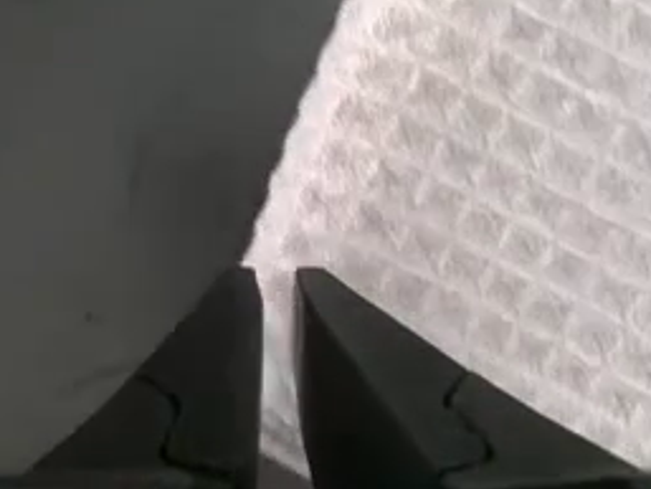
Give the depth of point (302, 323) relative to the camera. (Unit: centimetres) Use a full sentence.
The distance from the camera to point (302, 323) is 10 centimetres.

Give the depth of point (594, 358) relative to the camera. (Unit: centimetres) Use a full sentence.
The distance from the camera to point (594, 358) is 13 centimetres.

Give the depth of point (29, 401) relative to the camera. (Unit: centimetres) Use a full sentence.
The distance from the camera to point (29, 401) is 15 centimetres.

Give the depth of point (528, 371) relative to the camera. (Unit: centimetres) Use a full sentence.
The distance from the camera to point (528, 371) is 13 centimetres.

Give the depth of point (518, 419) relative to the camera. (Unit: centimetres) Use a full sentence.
The distance from the camera to point (518, 419) is 7 centimetres.

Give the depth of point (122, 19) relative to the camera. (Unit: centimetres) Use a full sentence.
The distance from the camera to point (122, 19) is 13 centimetres.

